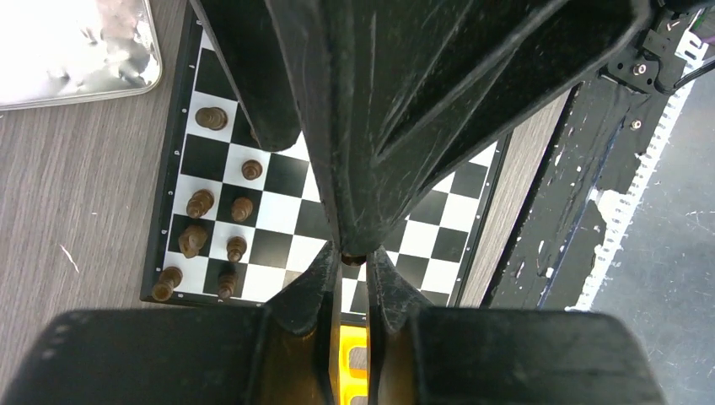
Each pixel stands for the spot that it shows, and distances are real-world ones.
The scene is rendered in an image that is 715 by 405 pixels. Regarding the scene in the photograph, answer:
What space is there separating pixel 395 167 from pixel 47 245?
326 millimetres

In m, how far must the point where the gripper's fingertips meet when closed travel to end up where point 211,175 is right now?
0.178

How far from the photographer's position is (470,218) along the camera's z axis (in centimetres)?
34.0

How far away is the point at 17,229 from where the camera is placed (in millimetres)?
276

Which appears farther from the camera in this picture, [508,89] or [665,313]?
[665,313]

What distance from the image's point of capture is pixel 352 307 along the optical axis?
33.4cm

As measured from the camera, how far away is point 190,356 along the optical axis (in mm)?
31

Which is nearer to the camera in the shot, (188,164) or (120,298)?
(188,164)

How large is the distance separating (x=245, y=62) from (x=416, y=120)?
5.8cm

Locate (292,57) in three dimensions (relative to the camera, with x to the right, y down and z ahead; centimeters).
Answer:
(-1.0, -2.2, 5.5)

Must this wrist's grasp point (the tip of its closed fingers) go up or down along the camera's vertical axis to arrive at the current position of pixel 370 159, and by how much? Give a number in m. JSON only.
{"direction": "up", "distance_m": 0.027}

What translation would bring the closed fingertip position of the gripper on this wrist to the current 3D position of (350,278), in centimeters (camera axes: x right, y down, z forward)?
(-0.3, 4.9, 17.9)

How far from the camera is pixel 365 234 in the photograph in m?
0.095

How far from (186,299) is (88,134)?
0.487ft

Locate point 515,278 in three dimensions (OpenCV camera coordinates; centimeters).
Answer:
(16.9, 8.0, 38.7)

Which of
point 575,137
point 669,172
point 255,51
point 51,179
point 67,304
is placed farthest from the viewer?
point 669,172

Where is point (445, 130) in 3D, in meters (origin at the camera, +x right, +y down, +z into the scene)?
(0.019, -0.016, 0.080)

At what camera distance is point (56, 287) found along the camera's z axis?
0.290 metres

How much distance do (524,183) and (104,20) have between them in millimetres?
382

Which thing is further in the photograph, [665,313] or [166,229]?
[665,313]

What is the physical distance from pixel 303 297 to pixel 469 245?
11.24 inches

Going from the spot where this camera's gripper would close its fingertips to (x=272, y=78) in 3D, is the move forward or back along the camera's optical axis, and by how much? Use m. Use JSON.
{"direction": "back", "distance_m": 0.039}

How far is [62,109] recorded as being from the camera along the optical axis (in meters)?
0.266

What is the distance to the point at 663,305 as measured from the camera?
1.437 ft

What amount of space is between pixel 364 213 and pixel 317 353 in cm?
3.5

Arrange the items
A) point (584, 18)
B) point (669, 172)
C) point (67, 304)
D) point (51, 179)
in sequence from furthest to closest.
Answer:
point (669, 172)
point (67, 304)
point (51, 179)
point (584, 18)

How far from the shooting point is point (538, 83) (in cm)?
7.5
